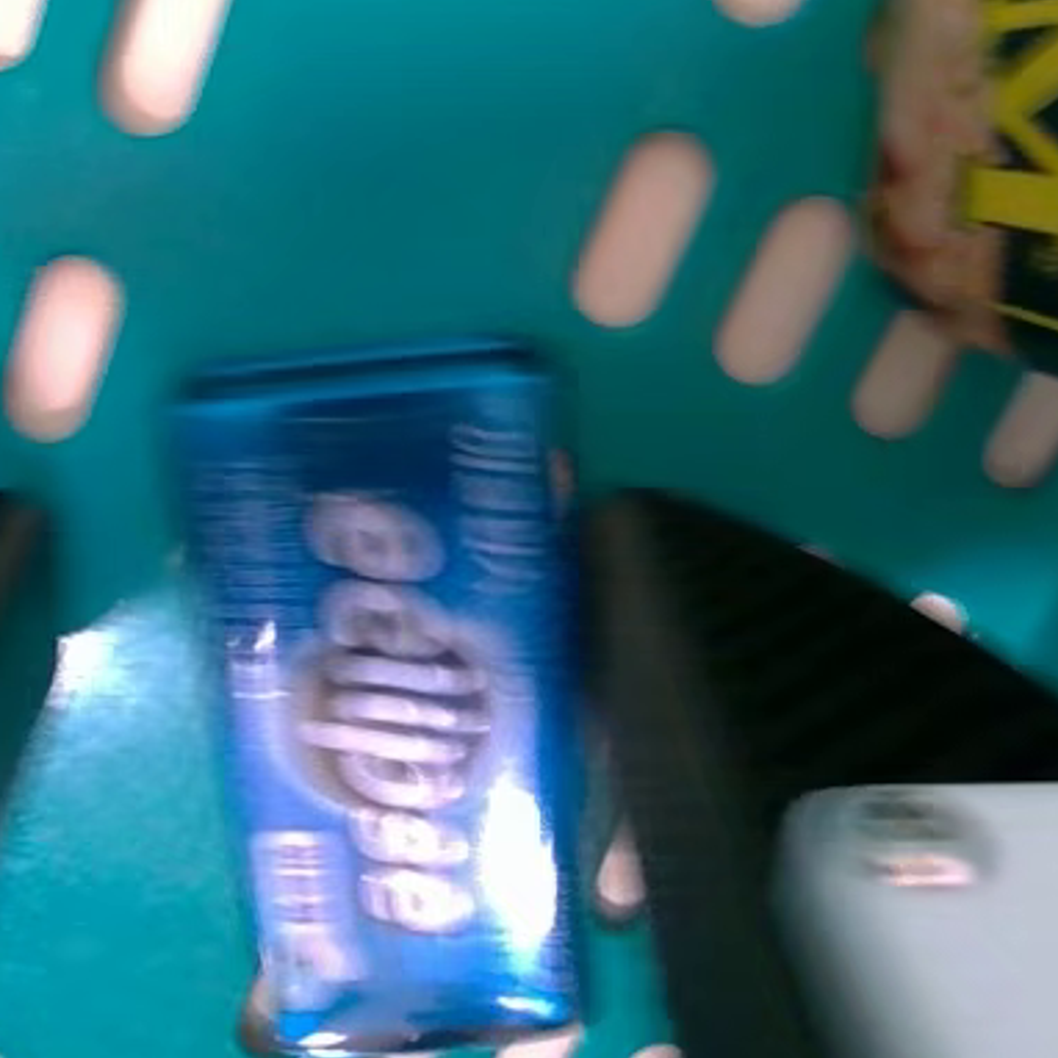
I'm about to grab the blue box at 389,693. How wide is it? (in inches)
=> 1.6 in
